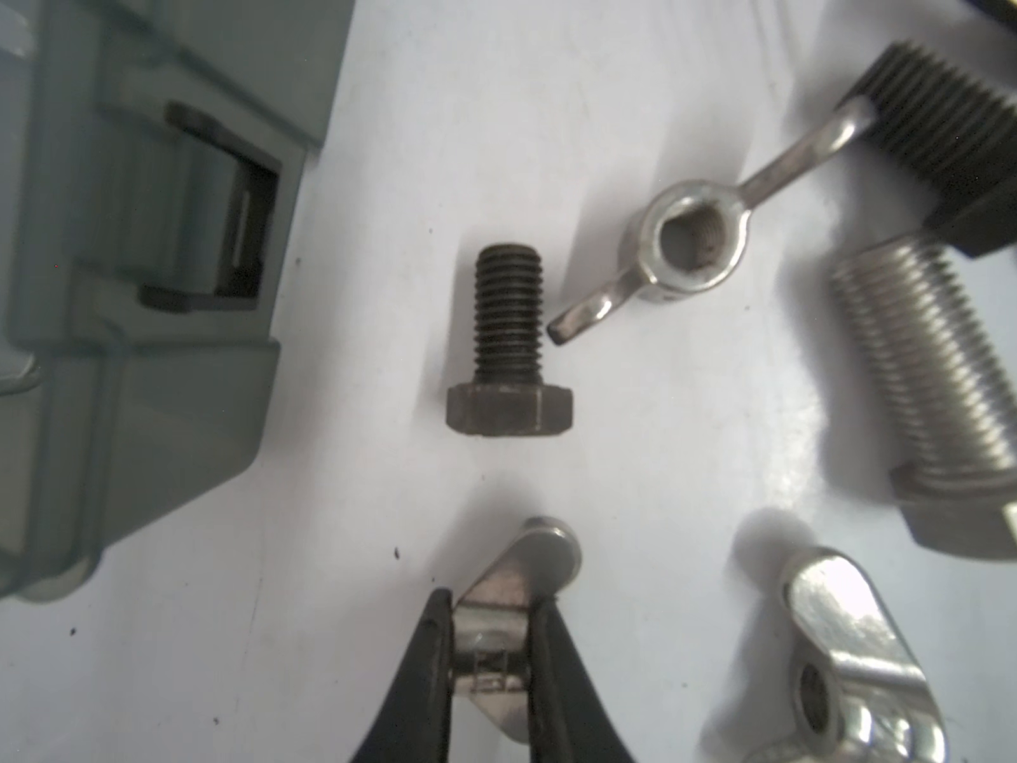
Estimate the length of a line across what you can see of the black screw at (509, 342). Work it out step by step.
Real span ≈ 3.3 cm
Endpoints: (509, 244), (509, 435)
Span in pixels = 435 - 244 = 191 px
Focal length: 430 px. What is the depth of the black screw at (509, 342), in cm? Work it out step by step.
Depth = focal length * real span / span in pixels = 430 * 3.3 / 191 = 7.4 cm
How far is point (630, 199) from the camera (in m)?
0.086
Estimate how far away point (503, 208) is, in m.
0.090
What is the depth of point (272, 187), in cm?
7.7
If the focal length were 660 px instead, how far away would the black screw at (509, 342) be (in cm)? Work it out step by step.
Depth = focal length * real span / span in pixels = 660 * 3.3 / 191 = 11.4 cm
